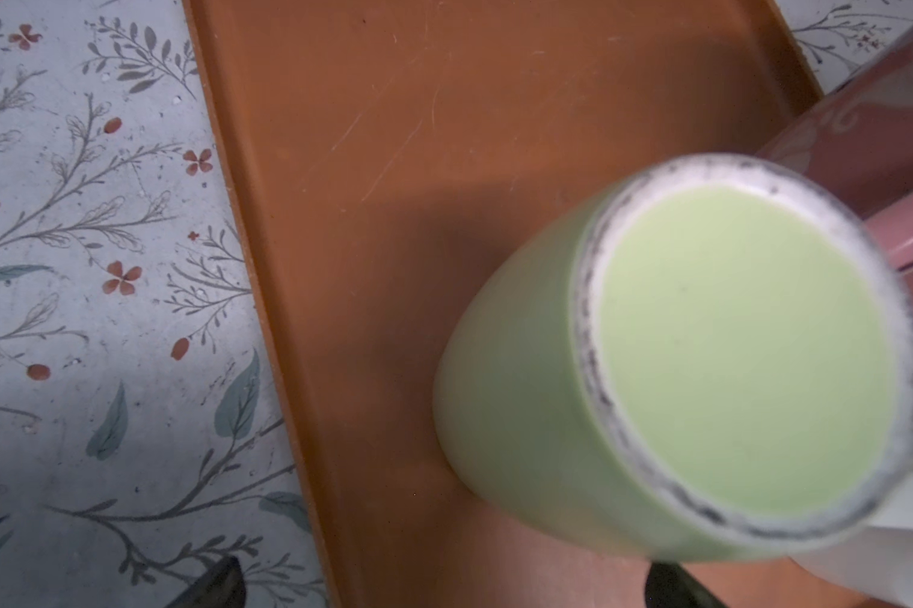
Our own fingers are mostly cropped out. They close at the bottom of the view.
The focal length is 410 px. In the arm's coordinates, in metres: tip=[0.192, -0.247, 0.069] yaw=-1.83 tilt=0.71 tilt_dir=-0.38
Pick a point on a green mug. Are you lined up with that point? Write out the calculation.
Green mug: at (681, 380)
Spot straight below the gripper: (425, 537)
Gap right in the picture ≈ 0.037 m
Gap up in the picture ≈ 0.038 m
Picture right, in the arm's axes = (cos(yaw), sin(yaw)) = (cos(-1.83), sin(-1.83)) = (-0.256, -0.967)
Picture up, in the arm's axes = (-sin(yaw), cos(yaw)) = (0.967, -0.256)
Move = gap right × picture right + gap up × picture up = 0.037 × (-0.256, -0.967) + 0.038 × (0.967, -0.256) = (0.027, -0.046) m
Goal = tip + move = (0.192, -0.247) + (0.027, -0.046) = (0.219, -0.293) m
Distance to move = √(0.027² + (-0.046)²) = 0.053 m
Lined up (within 0.02 m)? 0.053 ≥ 0.02, so no
